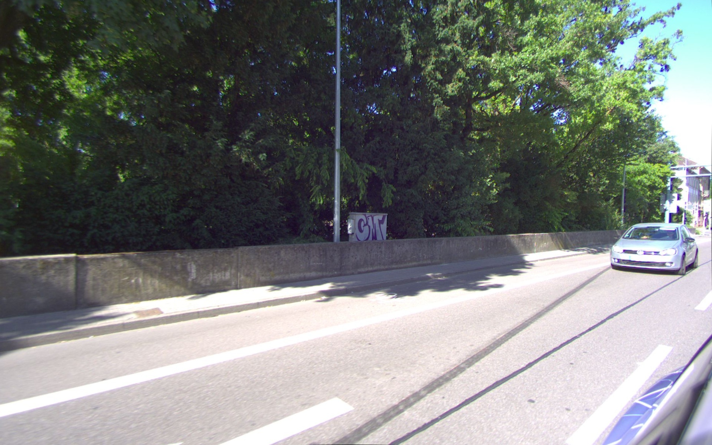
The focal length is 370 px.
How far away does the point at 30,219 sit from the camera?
6.38 metres

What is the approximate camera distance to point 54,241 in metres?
6.89

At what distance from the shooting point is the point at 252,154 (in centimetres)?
825

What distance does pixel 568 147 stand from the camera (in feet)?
67.1

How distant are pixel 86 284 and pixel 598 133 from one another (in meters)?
25.6

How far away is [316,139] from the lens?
10987mm

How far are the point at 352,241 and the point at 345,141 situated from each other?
10.7 ft

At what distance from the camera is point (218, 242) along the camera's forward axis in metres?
8.42

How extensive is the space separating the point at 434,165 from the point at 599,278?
539 centimetres

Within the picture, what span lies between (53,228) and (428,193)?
982 centimetres

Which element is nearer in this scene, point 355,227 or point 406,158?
point 355,227

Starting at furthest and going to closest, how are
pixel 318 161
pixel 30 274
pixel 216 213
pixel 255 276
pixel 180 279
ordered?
pixel 318 161
pixel 216 213
pixel 255 276
pixel 180 279
pixel 30 274

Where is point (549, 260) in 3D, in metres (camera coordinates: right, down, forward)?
(7.19, 1.47, 13.40)

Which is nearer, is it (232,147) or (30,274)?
(30,274)

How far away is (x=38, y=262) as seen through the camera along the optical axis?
5.23 meters

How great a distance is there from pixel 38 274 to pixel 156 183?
115 inches

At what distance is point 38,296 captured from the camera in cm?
524

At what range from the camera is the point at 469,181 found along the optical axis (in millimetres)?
13236

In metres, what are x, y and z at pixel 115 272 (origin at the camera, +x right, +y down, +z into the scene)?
(-3.74, 0.83, 5.85)

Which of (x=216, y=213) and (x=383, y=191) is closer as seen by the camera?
(x=216, y=213)

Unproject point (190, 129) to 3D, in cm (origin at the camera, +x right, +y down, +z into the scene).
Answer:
(-382, -203, 876)

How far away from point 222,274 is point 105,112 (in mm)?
3700

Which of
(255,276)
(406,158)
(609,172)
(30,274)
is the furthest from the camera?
(609,172)
